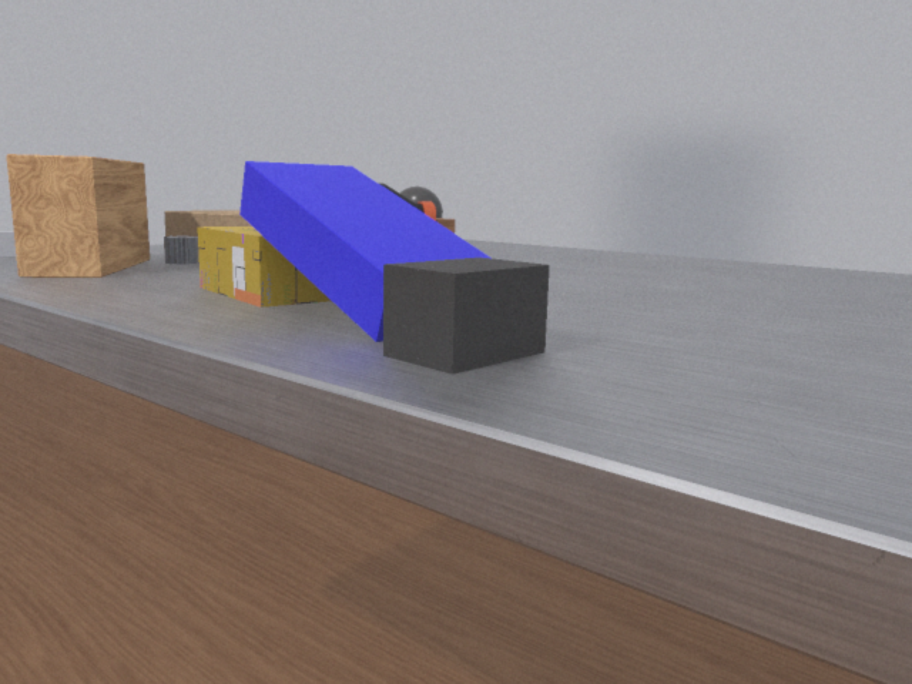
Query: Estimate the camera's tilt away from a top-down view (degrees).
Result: 78 degrees
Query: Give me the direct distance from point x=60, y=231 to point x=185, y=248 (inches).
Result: 4.2 inches
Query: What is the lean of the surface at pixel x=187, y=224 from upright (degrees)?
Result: 0 degrees
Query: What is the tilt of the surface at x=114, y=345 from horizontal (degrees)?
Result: 90 degrees
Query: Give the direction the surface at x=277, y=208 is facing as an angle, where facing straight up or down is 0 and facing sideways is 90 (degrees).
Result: 90 degrees
